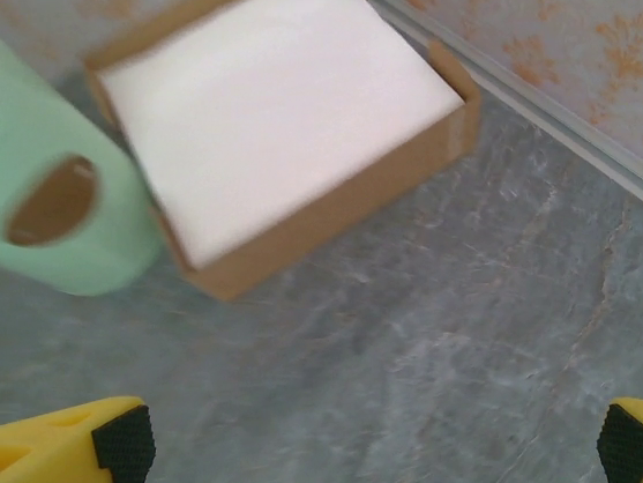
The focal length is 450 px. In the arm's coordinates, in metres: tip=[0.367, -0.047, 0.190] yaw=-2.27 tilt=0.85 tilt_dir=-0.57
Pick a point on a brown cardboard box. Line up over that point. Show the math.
Brown cardboard box: at (336, 197)
Spot straight below the gripper: (421, 427)
Gap right in the picture ≈ -0.043 m
Gap up in the picture ≈ 0.129 m
Picture right, in the arm's axes = (cos(yaw), sin(yaw)) = (cos(-2.27), sin(-2.27)) = (-0.644, -0.765)
Picture up, in the arm's axes = (-sin(yaw), cos(yaw)) = (0.765, -0.644)
Move = gap right × picture right + gap up × picture up = -0.043 × (-0.644, -0.765) + 0.129 × (0.765, -0.644) = (0.126, -0.050) m
Goal = tip + move = (0.367, -0.047) + (0.126, -0.050) = (0.493, -0.097) m
Distance to move = √(0.126² + (-0.050)²) = 0.136 m
Lined up already (within 0.02 m)? 0.136 ≥ 0.02, so no
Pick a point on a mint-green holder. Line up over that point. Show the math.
Mint-green holder: at (58, 207)
Spot straight below the gripper: (421, 427)
Gap right in the picture ≈ -0.186 m
Gap up in the picture ≈ 0.110 m
Picture right, in the arm's axes = (cos(yaw), sin(yaw)) = (cos(-2.27), sin(-2.27)) = (-0.644, -0.765)
Picture up, in the arm's axes = (-sin(yaw), cos(yaw)) = (0.765, -0.644)
Move = gap right × picture right + gap up × picture up = -0.186 × (-0.644, -0.765) + 0.110 × (0.765, -0.644) = (0.204, 0.071) m
Goal = tip + move = (0.367, -0.047) + (0.204, 0.071) = (0.571, 0.024) m
Distance to move = √(0.204² + 0.071²) = 0.216 m
Lined up already (within 0.02 m)? 0.216 ≥ 0.02, so no
